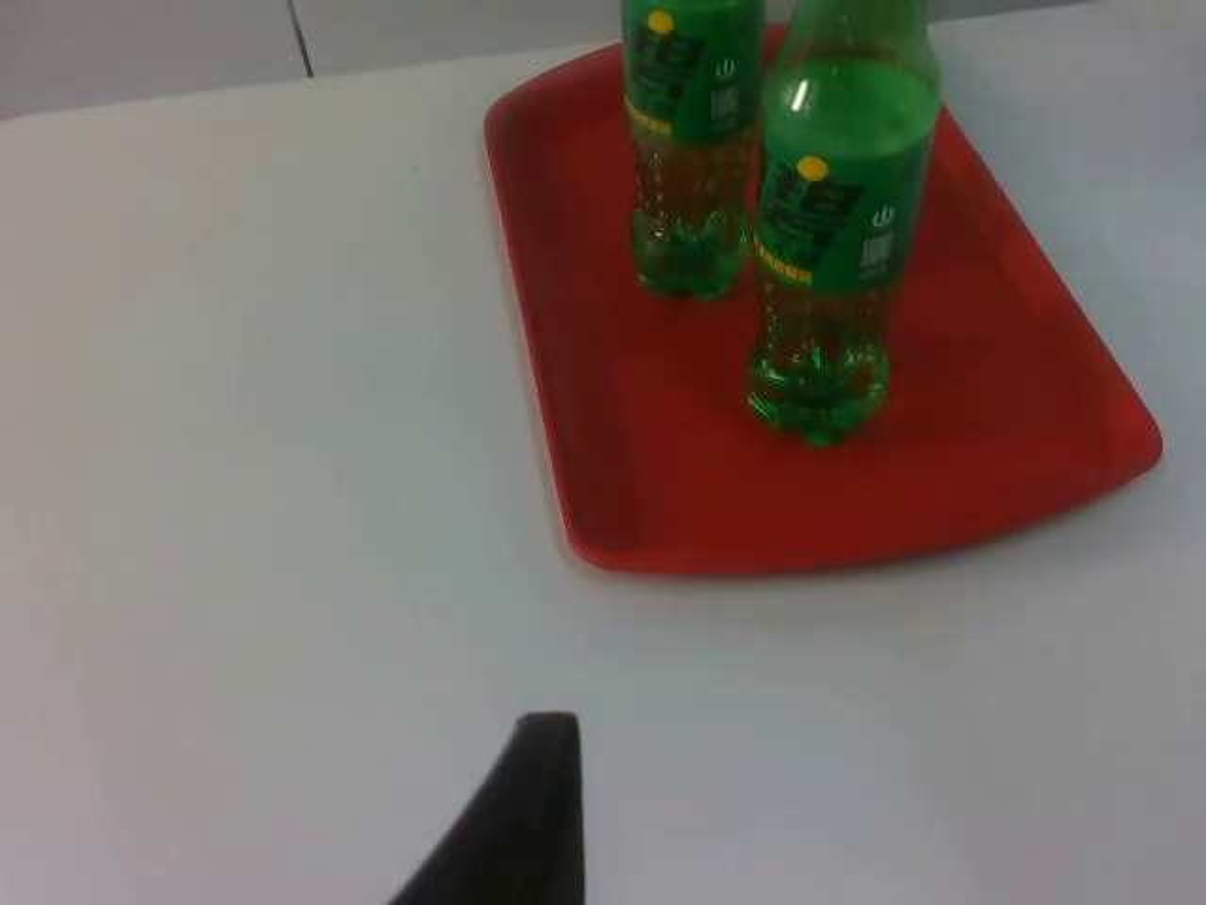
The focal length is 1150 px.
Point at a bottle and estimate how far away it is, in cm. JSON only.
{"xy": [852, 93], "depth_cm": 38.3}
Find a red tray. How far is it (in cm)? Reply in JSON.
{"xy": [1010, 423], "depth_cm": 51.5}
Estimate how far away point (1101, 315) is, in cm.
56.0
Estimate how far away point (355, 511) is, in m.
0.501
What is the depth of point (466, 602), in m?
0.468
